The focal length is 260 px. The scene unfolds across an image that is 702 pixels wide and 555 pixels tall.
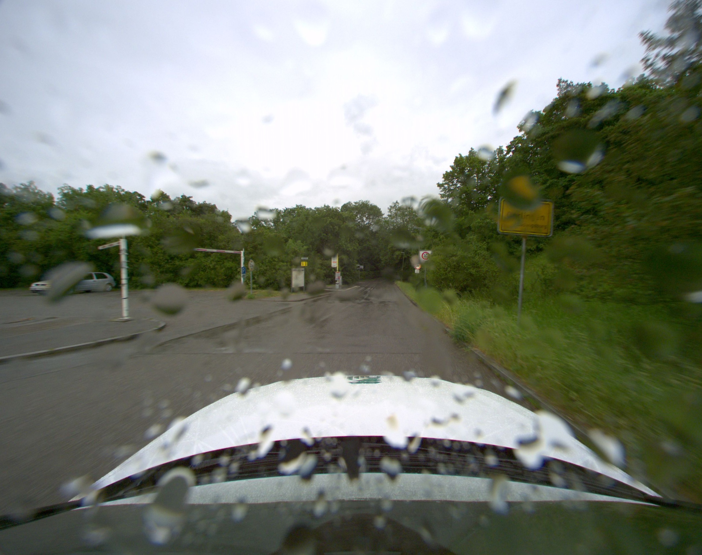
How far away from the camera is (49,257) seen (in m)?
20.0

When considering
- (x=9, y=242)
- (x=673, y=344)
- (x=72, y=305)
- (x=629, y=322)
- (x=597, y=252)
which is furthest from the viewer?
(x=9, y=242)

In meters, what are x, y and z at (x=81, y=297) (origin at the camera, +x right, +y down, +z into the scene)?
(-15.19, 1.17, 14.54)

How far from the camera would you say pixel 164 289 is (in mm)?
19866

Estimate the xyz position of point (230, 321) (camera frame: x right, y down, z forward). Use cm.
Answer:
(-419, 151, 877)

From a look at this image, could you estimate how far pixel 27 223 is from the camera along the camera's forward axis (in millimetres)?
20871

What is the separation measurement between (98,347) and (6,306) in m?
10.6

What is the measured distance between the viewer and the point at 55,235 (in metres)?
19.0

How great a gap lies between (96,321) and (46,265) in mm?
22399

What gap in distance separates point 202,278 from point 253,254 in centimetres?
435

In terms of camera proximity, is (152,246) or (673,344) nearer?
(673,344)

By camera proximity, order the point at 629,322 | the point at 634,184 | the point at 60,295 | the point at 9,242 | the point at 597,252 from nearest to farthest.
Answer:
the point at 597,252 → the point at 634,184 → the point at 629,322 → the point at 60,295 → the point at 9,242

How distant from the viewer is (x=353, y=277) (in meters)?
48.1

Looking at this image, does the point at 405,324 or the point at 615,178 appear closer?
the point at 615,178

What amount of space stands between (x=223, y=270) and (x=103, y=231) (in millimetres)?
9412

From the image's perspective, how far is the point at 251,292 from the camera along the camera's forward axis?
17.1 m

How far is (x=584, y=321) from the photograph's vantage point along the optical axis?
21.9ft

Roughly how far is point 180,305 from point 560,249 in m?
13.4

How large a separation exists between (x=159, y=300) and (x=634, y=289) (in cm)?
1662

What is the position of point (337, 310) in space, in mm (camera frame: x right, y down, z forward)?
(-788, 1513, 11503)

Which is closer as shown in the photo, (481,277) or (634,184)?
(634,184)

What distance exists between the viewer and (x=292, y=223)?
45331mm

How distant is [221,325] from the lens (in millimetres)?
8095
